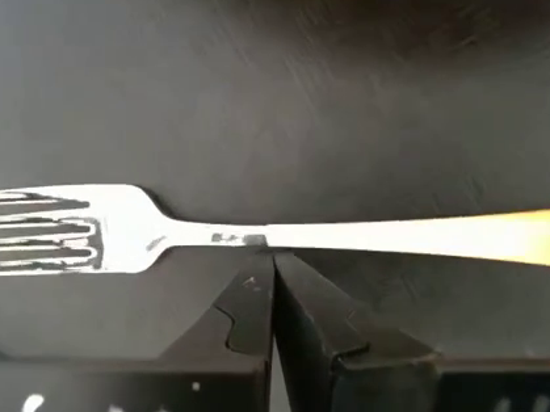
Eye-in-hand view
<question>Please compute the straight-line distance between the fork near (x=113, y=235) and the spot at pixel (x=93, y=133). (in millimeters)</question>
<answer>approx 31 mm</answer>
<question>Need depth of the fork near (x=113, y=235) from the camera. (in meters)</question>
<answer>The camera is 0.12 m from the fork near (x=113, y=235).</answer>
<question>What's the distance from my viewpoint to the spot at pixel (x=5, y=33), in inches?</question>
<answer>I'd estimate 5 in.</answer>
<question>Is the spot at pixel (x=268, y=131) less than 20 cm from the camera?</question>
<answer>Yes.</answer>
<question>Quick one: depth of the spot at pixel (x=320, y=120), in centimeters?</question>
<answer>Its depth is about 11 cm.</answer>
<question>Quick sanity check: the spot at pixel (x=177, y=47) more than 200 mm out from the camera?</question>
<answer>No.</answer>
